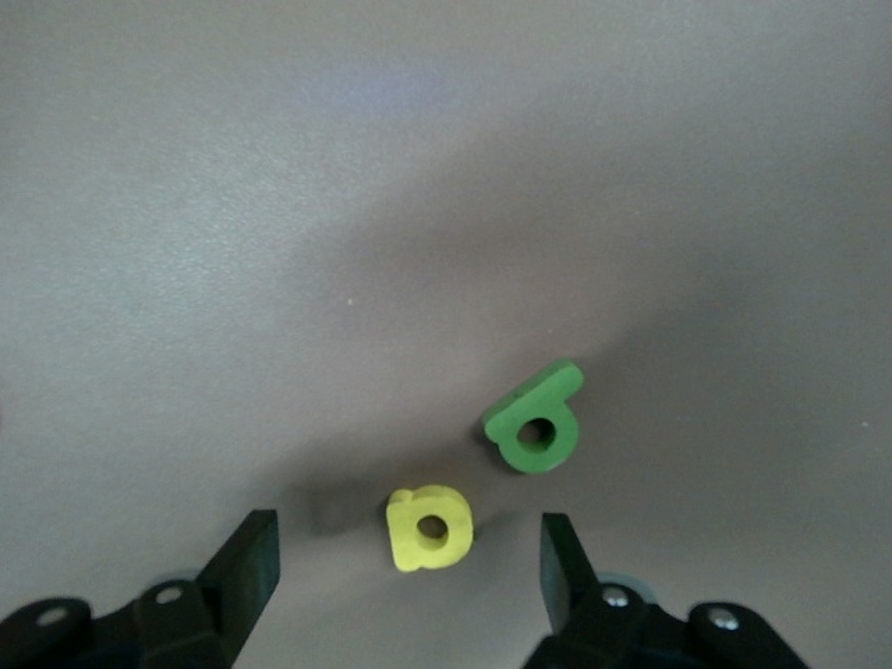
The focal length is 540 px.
What's the horizontal offset of the yellow looped letter at (429,527) from the tool tip in this view, in cm? Answer: Just about 0.5 cm to the right.
What's the z-distance of the yellow looped letter at (429,527) from the camera, in cm? Answer: The yellow looped letter at (429,527) sits about 16.9 cm away.
